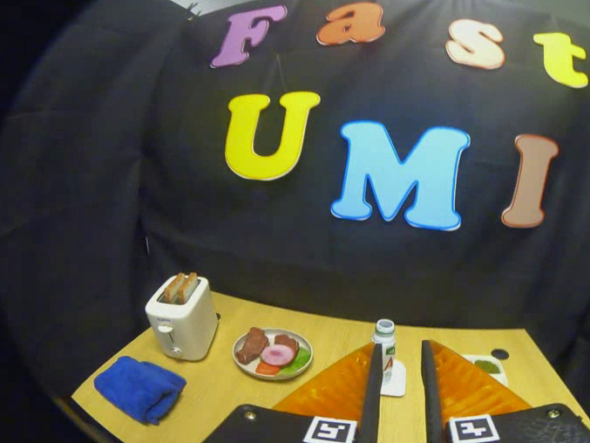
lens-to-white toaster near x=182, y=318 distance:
59.9 centimeters
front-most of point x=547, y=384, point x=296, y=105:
Point x=547, y=384
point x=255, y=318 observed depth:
85.3 centimeters
